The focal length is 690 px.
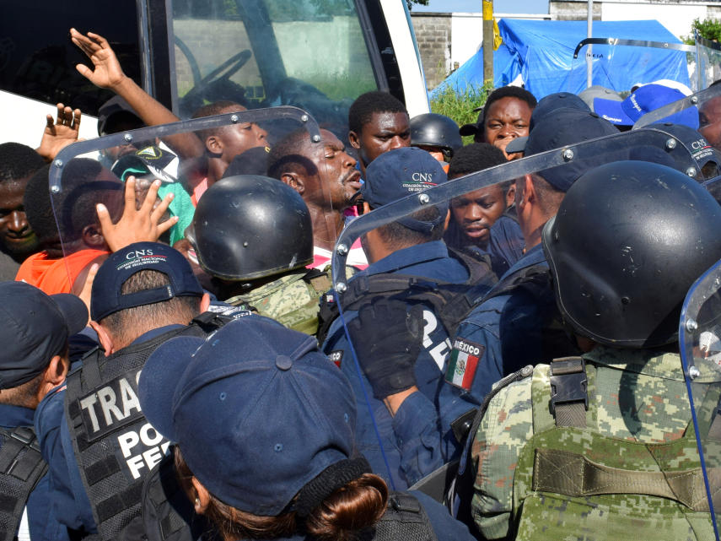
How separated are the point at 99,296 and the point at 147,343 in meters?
0.27

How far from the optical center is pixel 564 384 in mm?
1599

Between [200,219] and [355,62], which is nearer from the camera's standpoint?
[200,219]

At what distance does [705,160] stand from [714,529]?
1848 mm

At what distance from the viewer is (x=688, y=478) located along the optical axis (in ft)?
4.75

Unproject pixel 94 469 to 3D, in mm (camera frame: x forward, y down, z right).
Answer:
(1935, 552, -737)

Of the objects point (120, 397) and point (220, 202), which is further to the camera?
point (220, 202)

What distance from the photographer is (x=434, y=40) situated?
81.5ft

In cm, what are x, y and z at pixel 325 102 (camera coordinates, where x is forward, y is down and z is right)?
(508, -123, -26)

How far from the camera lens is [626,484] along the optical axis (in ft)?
4.86

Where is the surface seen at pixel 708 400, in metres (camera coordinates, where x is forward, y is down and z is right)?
(1.25, 0.24, 0.64)

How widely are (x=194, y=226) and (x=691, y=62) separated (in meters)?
5.65

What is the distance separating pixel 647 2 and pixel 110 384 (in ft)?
97.4

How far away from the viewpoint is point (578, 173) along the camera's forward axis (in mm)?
2074

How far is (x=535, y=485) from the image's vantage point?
1564 millimetres

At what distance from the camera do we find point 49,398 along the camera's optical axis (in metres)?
2.14

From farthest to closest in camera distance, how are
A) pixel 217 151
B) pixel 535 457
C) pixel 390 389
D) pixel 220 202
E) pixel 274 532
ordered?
1. pixel 217 151
2. pixel 220 202
3. pixel 390 389
4. pixel 535 457
5. pixel 274 532

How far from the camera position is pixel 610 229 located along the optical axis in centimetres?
158

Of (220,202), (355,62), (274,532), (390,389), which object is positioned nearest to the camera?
(274,532)

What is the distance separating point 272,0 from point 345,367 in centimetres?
371

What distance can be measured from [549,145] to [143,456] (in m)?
1.93

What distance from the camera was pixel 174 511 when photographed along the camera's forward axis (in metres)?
1.68
